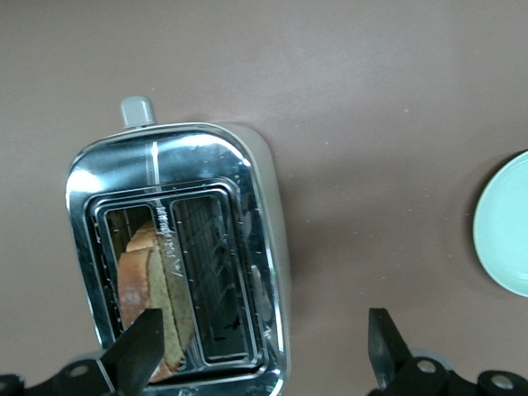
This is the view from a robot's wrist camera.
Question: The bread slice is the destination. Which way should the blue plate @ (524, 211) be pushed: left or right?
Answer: Left

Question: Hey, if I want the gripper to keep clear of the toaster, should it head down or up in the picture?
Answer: Down

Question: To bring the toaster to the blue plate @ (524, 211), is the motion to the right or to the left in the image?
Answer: Right

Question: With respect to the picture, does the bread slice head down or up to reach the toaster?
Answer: Up

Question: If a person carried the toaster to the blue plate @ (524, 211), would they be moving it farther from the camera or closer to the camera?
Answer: Farther

